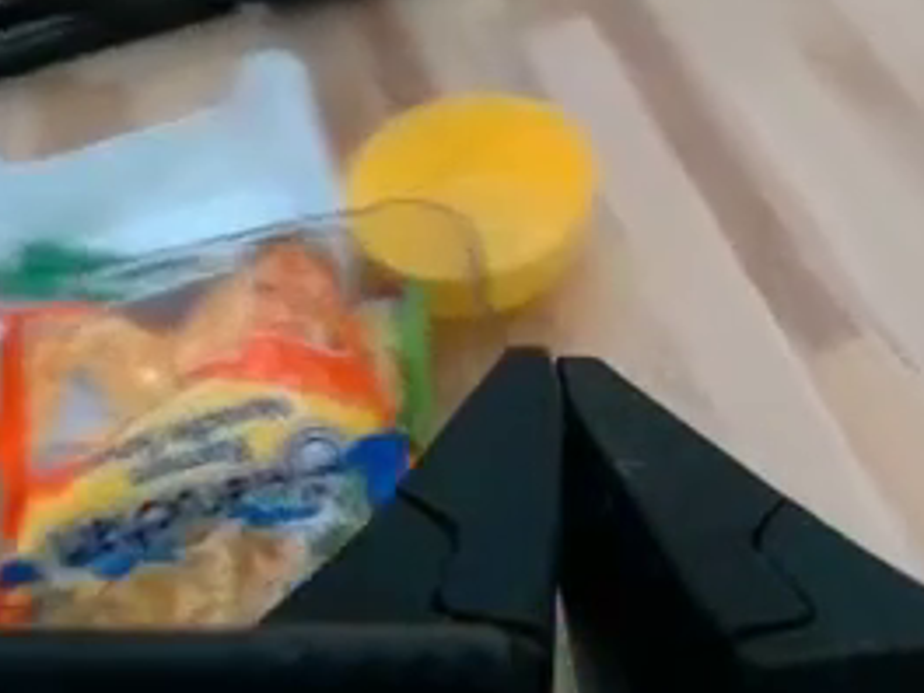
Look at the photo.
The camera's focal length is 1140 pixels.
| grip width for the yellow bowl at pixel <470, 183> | 11 centimetres |
